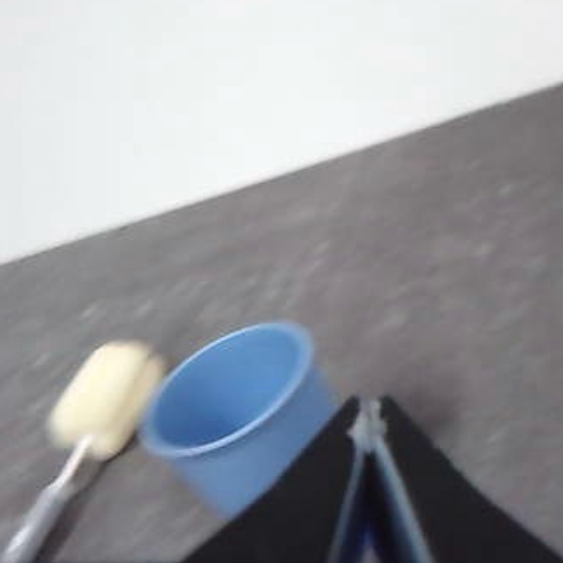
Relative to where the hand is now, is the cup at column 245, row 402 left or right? To line up with the cup at column 245, row 402, the gripper must shift left.
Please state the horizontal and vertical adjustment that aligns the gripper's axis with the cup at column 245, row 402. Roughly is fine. To center the cup at column 245, row 402 on the tool axis, the gripper moves 2 inches to the left and 5 inches down.
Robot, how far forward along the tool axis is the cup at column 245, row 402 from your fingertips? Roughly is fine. Measured along the approach axis, the fingertips are short of the cup at column 245, row 402 by 8 inches.
